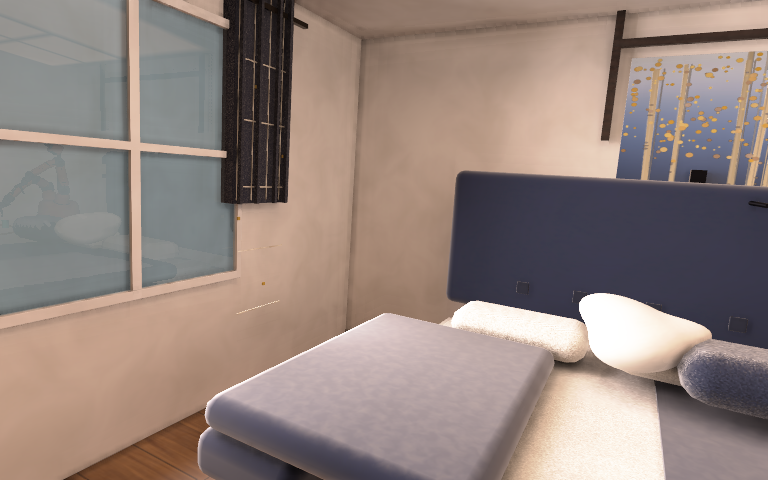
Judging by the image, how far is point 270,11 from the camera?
2794mm

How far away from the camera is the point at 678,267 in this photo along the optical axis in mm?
2577

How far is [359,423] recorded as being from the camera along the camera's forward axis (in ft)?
4.812

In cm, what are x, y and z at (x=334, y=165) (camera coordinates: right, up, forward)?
(-41.0, 61.7, 375.7)

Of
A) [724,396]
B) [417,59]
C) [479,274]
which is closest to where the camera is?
[724,396]

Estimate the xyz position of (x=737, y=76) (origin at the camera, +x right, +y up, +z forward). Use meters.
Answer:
(2.044, 0.945, 2.623)

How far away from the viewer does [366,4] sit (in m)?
3.062

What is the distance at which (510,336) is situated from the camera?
2376 millimetres

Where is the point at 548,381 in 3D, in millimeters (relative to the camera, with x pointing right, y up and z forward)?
(782, -673, 2157)

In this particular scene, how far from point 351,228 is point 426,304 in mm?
962

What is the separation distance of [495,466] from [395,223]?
105.72 inches

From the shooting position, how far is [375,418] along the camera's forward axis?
1503 mm

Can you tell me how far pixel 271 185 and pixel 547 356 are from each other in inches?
77.17

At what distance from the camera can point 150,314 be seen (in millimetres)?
2446

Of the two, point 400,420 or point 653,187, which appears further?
point 653,187

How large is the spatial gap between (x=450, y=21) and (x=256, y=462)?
3.066 metres

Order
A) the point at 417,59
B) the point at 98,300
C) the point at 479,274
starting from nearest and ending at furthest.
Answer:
the point at 98,300 < the point at 479,274 < the point at 417,59

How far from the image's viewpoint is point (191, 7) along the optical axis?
237.6 cm

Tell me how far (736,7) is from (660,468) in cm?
266.9

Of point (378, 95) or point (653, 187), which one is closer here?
point (653, 187)

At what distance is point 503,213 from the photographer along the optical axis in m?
3.026

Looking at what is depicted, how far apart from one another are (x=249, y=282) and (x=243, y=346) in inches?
17.40

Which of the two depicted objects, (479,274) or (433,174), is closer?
(479,274)
